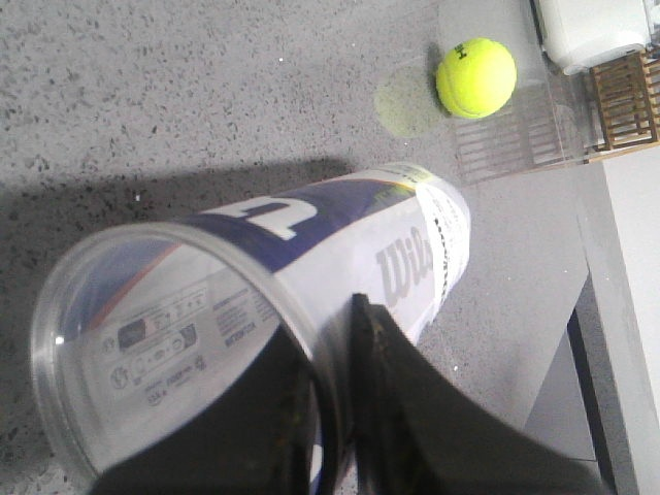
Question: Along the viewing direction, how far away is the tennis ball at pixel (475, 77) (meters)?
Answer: 0.399 m

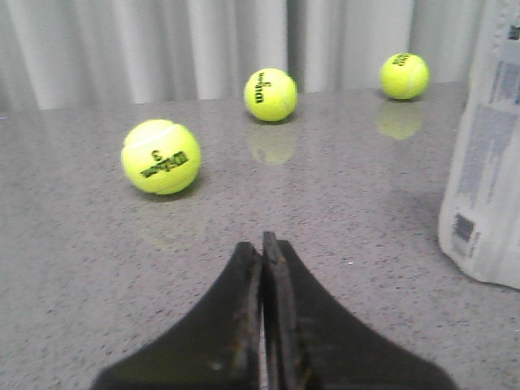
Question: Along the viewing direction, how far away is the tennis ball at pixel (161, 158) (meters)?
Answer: 0.330 m

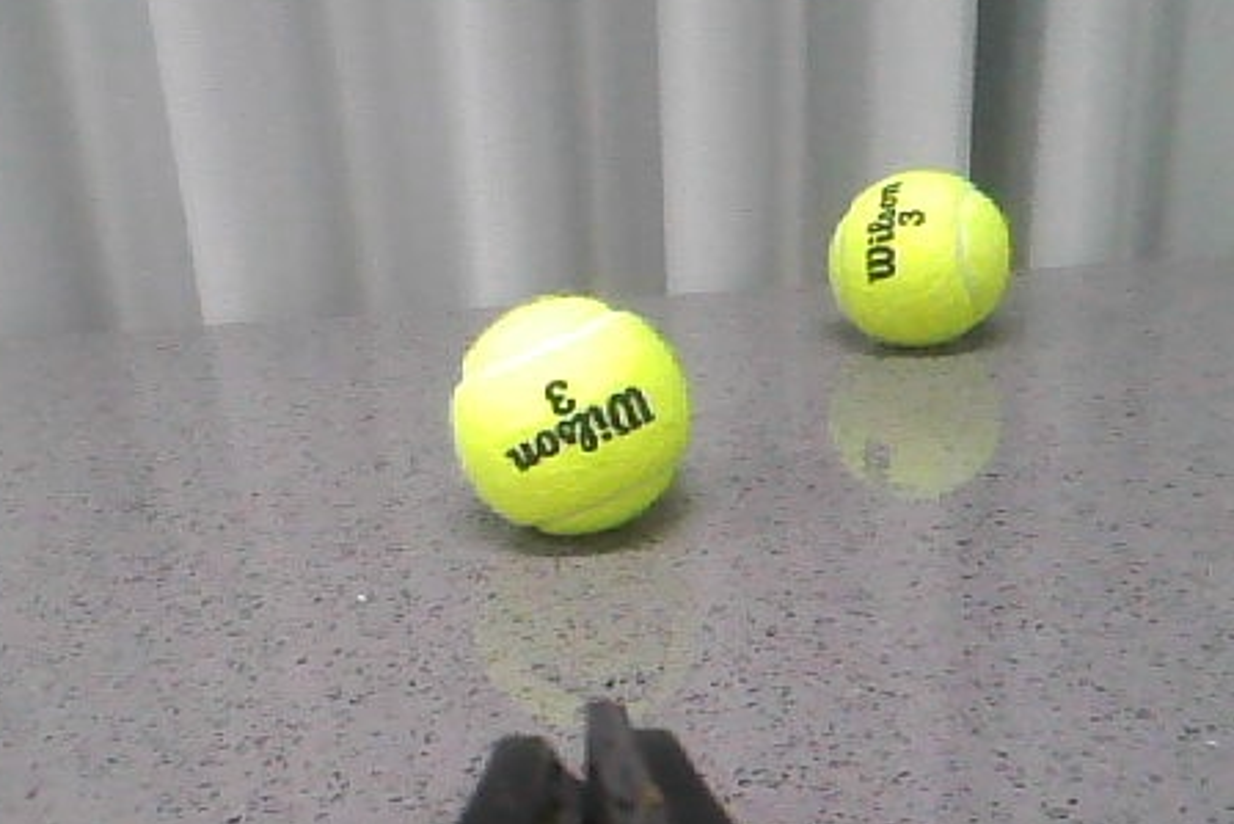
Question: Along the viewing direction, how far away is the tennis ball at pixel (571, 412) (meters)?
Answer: 0.355 m

